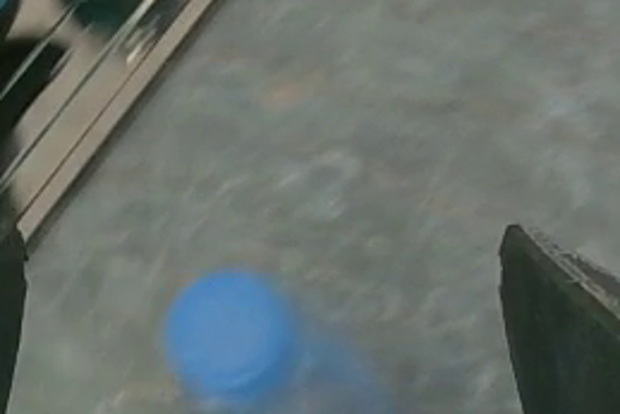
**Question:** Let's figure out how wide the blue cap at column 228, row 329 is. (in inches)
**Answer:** 1.4 in

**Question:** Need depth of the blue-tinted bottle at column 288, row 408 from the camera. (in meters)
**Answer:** 0.257 m

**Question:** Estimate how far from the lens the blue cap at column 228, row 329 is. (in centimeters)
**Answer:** 23.7 cm

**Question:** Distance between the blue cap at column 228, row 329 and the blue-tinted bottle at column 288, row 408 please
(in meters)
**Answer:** 0.037 m

